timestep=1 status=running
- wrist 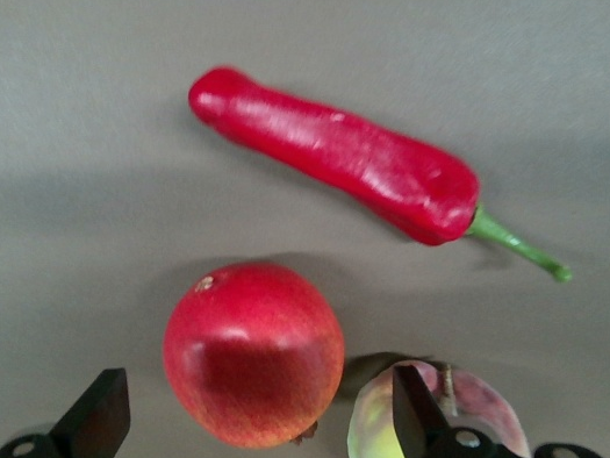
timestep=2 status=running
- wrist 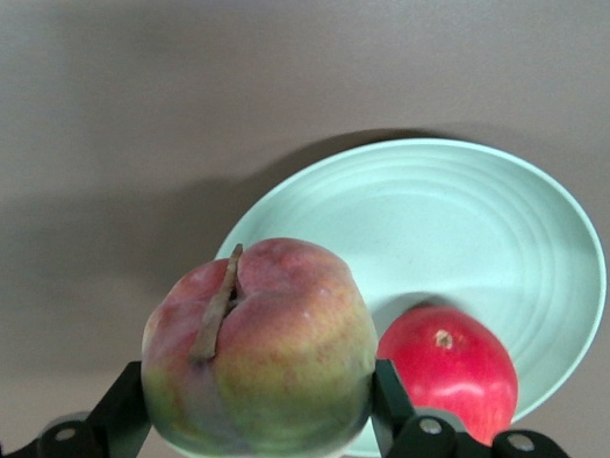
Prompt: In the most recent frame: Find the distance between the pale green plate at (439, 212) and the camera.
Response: Maybe 24.1 centimeters.

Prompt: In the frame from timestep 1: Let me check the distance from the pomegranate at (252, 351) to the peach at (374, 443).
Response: It comes to 7.0 centimeters.

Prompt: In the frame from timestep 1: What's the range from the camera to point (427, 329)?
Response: 23.8 centimeters from the camera.

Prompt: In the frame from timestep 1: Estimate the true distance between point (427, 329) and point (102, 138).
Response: roughly 19.2 centimeters

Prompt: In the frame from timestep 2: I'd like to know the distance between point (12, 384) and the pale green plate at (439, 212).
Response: They're about 29.9 centimeters apart.

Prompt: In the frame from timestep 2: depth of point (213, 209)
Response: About 24.2 centimeters.

